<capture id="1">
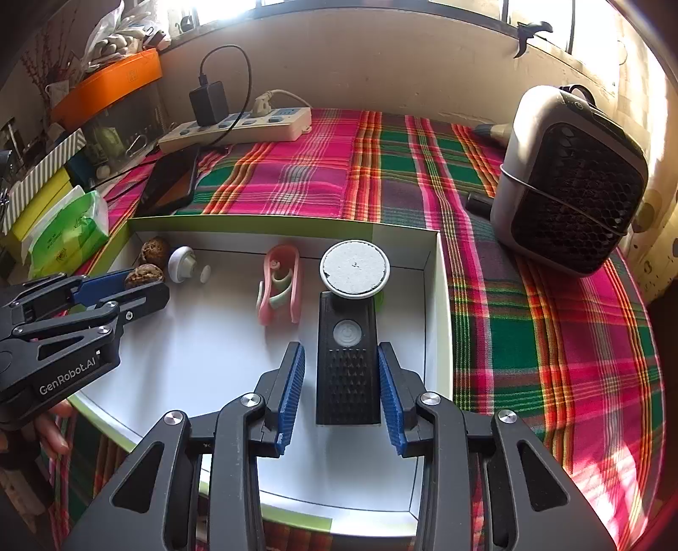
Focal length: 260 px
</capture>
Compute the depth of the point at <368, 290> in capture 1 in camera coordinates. Maybe 0.118 meters.
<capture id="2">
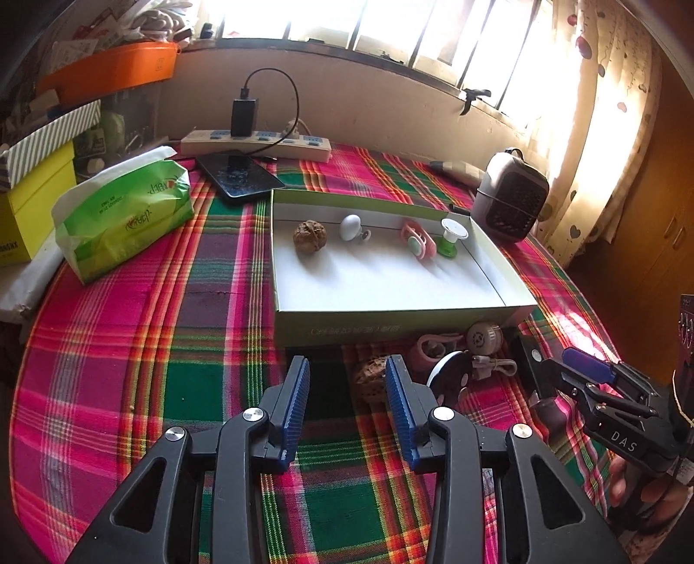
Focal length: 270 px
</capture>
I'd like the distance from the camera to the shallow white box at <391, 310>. Estimated at 0.155 meters.
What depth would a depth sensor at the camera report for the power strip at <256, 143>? Roughly 0.349 meters from the viewpoint.
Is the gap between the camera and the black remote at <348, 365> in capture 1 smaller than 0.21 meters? yes
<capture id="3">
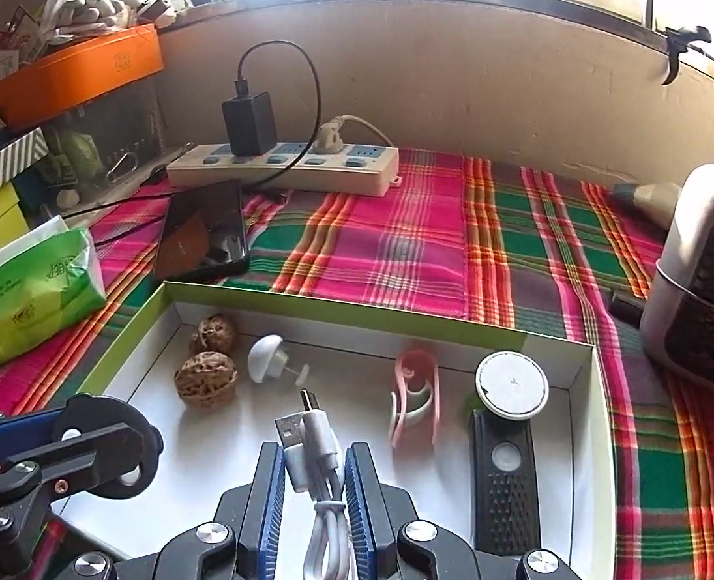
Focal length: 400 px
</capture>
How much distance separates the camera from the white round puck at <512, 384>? Approximately 0.158 meters.
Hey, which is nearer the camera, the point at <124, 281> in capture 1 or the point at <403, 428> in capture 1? The point at <403, 428> in capture 1 is nearer the lens.
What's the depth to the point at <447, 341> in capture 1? It's roughly 0.099 meters from the lens.
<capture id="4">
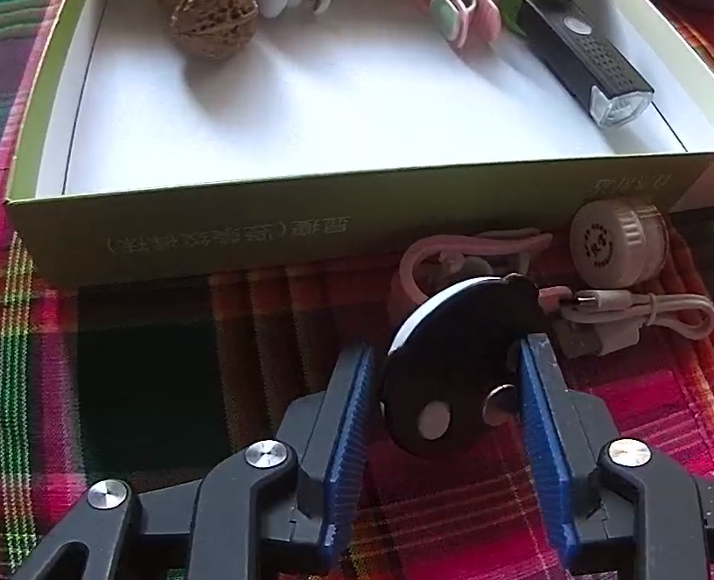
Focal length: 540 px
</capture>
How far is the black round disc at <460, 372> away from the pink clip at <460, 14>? That's roughly 0.148 meters.
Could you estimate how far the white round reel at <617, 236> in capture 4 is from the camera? Its depth is about 0.134 meters.
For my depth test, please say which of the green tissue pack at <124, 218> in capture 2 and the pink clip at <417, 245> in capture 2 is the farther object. The pink clip is the more distant one.
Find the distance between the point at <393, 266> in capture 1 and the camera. Its depth is about 0.162 meters.
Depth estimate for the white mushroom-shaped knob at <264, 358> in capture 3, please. The white mushroom-shaped knob at <264, 358> in capture 3 sits about 0.186 meters away.
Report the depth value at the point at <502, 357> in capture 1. 0.126 meters.
